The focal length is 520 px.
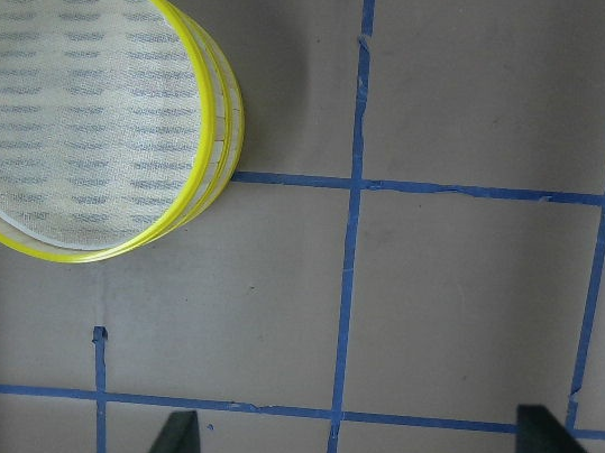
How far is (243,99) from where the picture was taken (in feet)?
1.588

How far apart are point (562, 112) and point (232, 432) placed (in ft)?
1.472

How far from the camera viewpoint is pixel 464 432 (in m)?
0.526

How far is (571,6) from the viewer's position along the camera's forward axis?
452 mm

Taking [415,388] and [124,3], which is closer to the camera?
[124,3]

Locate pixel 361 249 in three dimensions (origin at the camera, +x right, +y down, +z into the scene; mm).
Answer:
(57, 22, 501)

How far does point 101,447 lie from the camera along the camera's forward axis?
21.88 inches

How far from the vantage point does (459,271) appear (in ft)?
1.635

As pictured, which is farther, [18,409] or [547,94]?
[18,409]

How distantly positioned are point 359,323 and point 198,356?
0.167m

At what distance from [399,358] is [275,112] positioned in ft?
0.879

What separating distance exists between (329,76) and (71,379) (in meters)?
0.402

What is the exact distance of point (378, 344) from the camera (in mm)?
516

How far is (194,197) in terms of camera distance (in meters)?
0.395

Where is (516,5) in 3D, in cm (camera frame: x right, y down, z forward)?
(18.8, -19.5, 45.5)

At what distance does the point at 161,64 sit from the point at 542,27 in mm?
328

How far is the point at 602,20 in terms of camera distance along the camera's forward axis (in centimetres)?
45.2

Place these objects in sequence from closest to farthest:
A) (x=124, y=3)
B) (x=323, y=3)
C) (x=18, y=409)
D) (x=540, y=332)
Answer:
(x=124, y=3) → (x=323, y=3) → (x=540, y=332) → (x=18, y=409)

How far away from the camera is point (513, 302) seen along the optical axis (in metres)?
0.500

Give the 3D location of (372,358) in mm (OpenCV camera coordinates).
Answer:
(70, 132, 519)

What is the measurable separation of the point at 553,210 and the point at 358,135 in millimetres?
196

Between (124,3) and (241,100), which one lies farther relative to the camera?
(241,100)

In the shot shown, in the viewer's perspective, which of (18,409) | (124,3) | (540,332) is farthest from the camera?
(18,409)
